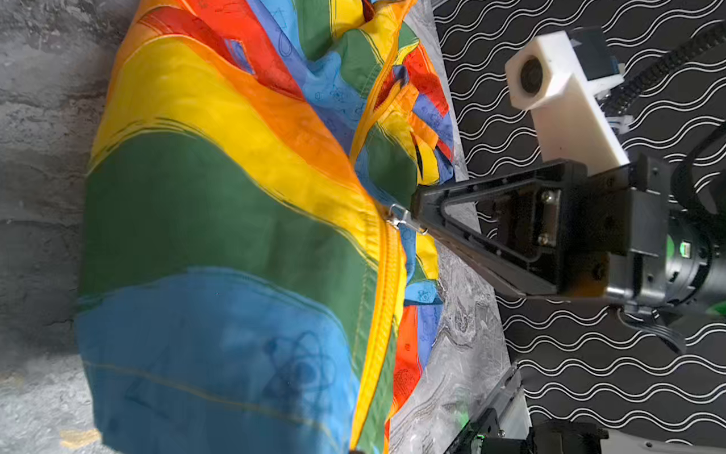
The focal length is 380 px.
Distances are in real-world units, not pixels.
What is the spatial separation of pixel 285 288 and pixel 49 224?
0.16 meters

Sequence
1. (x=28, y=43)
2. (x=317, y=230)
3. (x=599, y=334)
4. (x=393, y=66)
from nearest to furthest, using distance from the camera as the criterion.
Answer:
(x=317, y=230) → (x=28, y=43) → (x=393, y=66) → (x=599, y=334)

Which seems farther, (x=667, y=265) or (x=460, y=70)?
(x=460, y=70)

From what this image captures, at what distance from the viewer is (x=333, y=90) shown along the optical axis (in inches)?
13.44

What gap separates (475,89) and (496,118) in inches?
2.97

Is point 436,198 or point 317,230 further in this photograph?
point 436,198

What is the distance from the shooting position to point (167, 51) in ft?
0.49

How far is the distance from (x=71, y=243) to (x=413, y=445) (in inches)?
13.90

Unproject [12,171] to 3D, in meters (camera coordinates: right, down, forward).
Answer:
(-0.163, -0.024, 0.169)

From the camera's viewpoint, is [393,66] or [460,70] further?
[460,70]

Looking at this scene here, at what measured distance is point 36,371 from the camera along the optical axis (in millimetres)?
158

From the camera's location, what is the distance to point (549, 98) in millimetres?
228

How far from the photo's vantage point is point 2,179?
0.543 feet

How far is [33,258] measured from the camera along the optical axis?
16.7cm

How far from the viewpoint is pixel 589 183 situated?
0.665ft

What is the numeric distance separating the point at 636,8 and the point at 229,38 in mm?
698

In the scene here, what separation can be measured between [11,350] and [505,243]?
0.807 feet

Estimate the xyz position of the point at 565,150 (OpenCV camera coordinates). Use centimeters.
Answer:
(11.9, -4.2, 23.5)

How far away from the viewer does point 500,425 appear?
59.7 centimetres

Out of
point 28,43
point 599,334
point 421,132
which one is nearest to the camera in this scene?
point 28,43

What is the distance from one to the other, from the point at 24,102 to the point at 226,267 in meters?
0.17

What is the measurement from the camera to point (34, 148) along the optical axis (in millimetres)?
179

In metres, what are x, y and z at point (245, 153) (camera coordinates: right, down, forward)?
(-0.039, -0.022, 0.123)
